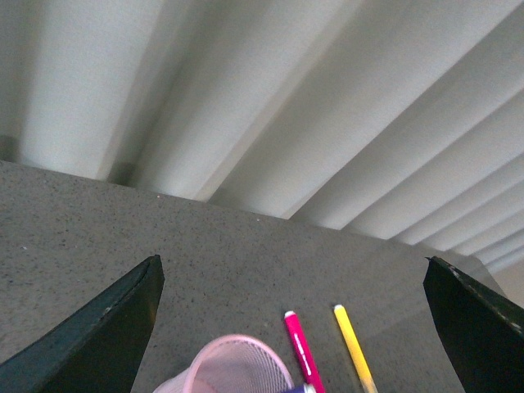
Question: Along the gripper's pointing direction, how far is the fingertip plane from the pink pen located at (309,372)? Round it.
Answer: 14 centimeters

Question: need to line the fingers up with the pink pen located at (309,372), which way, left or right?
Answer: right

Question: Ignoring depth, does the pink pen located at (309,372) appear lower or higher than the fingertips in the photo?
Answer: lower

